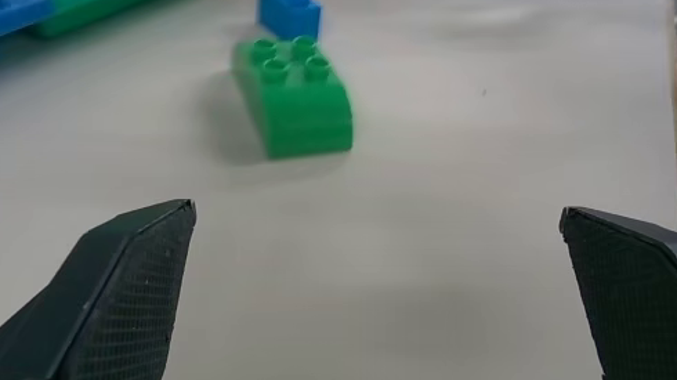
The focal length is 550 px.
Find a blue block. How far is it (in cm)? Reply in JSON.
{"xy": [289, 13], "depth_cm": 24.7}
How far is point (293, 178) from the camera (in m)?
0.185
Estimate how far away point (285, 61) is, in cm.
19.7
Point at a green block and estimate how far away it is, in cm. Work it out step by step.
Pixel: (292, 86)
Edge pixels: (247, 101), (345, 90)
Span in the image = sqrt((345 - 247)**2 + (101 - 90)**2) = 99 px
Physical span ~ 3.7 cm
Distance = focal length * physical span / span in the image = 550 * 3.7 / 99 = 20.6 cm
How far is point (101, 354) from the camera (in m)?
0.063
